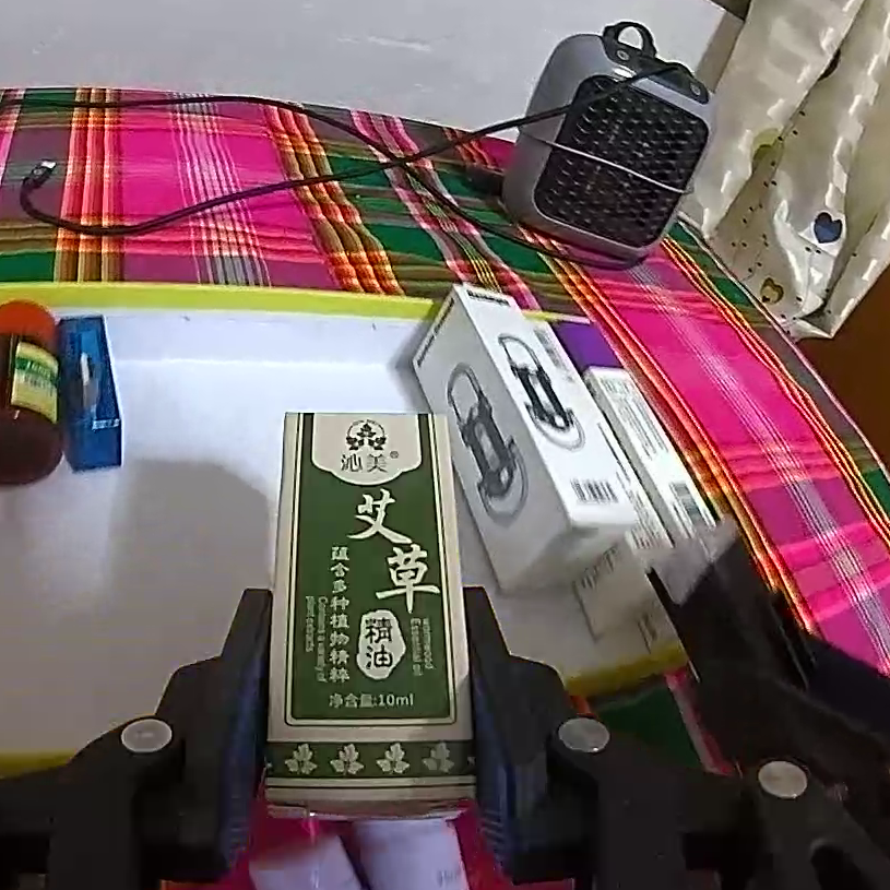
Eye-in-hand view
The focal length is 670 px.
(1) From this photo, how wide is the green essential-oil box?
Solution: about 1.1 inches
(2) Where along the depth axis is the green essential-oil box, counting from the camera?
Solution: about 4.0 inches
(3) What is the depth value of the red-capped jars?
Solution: about 6.7 inches
